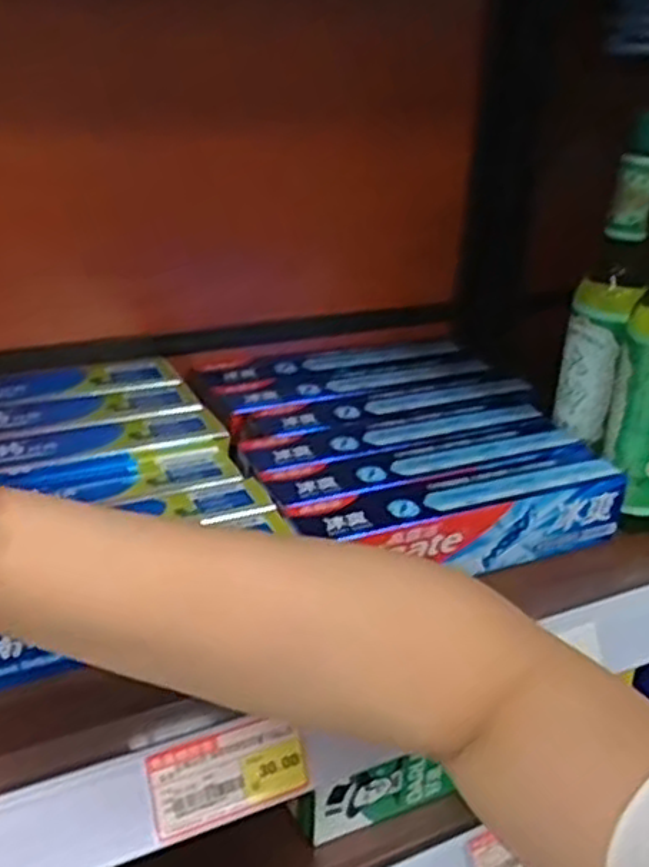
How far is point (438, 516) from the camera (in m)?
0.505
